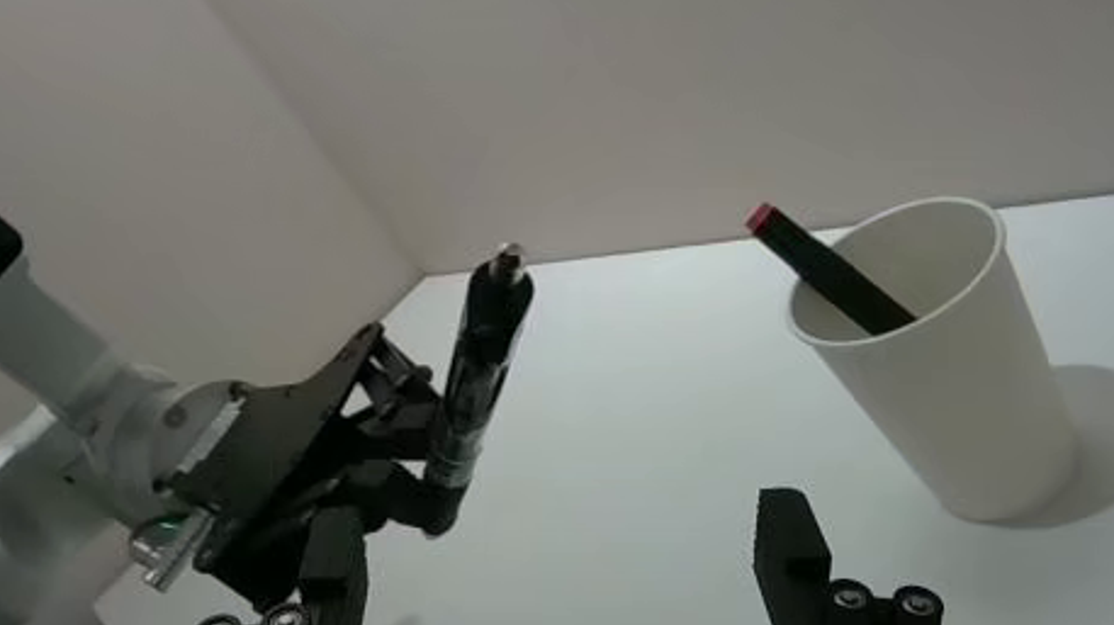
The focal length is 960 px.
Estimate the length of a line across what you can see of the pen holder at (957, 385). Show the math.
Actual size: about 12.8 cm
Edge pixels: (878, 217), (980, 519)
Size in pixels = sqrt((980 - 878)^2 + (519 - 217)^2) = 319 px
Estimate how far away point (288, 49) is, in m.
0.93
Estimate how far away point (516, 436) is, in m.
0.68
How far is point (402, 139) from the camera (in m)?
0.91
